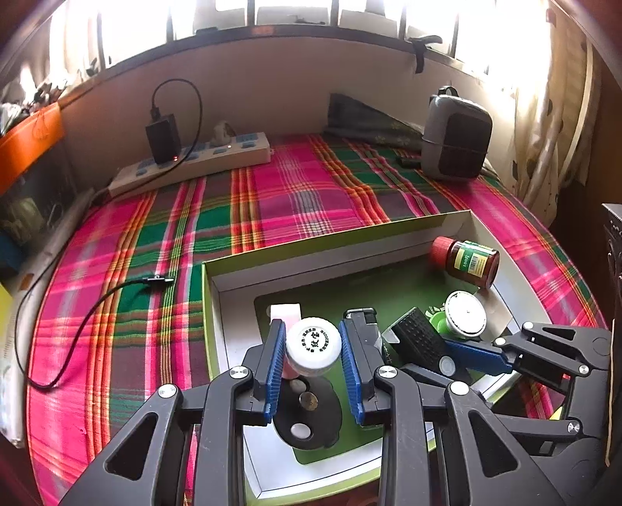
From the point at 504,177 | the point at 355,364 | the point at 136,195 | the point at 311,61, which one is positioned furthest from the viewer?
the point at 504,177

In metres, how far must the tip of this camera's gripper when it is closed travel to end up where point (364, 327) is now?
0.037

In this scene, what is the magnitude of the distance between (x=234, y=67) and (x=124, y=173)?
0.791ft

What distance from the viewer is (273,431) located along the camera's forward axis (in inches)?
4.33

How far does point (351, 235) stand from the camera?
0.168 m

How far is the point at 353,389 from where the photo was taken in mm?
76

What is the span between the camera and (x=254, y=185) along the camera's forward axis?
0.271m

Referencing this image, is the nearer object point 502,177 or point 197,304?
point 197,304

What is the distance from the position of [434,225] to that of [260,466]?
221 mm

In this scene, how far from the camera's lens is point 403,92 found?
35.2cm

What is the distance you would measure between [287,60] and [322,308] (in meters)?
0.384

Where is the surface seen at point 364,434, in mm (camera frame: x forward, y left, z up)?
(109, -31, -97)

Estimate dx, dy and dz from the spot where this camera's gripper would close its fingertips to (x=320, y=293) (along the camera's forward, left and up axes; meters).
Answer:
(0.042, -0.007, 0.014)

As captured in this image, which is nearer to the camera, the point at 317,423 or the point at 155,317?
the point at 317,423

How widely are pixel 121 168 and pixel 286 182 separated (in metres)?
0.343

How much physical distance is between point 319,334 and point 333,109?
40.1cm

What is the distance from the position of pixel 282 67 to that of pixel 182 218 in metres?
0.294

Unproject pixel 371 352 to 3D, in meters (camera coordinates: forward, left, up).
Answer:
(0.090, -0.024, -0.035)

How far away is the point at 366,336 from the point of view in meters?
0.140

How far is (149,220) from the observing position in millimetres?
231

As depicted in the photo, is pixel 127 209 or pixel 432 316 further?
pixel 127 209

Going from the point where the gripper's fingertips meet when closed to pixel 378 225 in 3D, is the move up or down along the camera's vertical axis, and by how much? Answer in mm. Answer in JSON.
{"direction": "up", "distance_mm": 63}

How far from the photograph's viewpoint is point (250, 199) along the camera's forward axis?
0.817ft

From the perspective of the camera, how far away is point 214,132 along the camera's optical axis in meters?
0.297

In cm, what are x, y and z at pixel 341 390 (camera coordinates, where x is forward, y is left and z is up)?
(12.8, -1.8, -7.5)

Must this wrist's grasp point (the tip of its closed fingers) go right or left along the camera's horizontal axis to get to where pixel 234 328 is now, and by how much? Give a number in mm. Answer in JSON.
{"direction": "left", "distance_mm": 51}

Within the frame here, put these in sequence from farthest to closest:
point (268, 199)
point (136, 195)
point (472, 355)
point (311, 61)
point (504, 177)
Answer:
1. point (504, 177)
2. point (311, 61)
3. point (136, 195)
4. point (268, 199)
5. point (472, 355)
